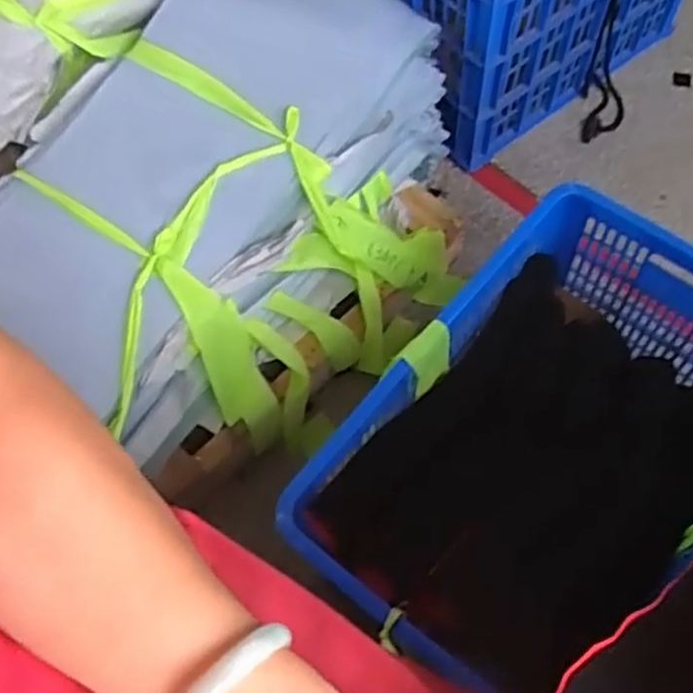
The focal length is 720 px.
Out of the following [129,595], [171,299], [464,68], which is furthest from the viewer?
[464,68]

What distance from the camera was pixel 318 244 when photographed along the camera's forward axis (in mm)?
1031

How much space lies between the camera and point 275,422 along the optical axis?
1.078m

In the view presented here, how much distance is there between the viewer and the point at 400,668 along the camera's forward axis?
1.341ft

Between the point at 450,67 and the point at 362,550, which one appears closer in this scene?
the point at 362,550

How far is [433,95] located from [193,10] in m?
0.396

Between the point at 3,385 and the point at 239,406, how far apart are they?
2.360 feet

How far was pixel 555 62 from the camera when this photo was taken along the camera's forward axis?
1.239m

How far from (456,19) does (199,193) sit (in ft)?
1.563

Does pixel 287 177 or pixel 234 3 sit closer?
pixel 287 177

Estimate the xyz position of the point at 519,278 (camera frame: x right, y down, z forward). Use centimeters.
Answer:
(24.4, -9.5, 99.0)

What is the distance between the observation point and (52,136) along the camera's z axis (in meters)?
1.088

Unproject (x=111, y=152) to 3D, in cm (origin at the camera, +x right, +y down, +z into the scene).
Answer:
(-32.2, -27.0, 106.2)

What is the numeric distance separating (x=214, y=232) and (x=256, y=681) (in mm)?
744

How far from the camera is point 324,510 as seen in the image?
0.815m

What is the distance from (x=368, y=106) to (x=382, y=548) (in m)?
0.656

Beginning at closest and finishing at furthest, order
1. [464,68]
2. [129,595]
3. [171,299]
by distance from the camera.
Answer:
[129,595] < [171,299] < [464,68]

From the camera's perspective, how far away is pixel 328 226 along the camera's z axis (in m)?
1.026

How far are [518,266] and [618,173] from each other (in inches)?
19.58

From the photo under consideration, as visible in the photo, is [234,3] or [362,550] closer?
[362,550]

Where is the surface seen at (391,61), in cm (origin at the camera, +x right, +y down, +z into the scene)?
(7.2, -43.5, 110.4)

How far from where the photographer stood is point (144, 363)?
36.47 inches

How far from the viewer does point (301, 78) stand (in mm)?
1119
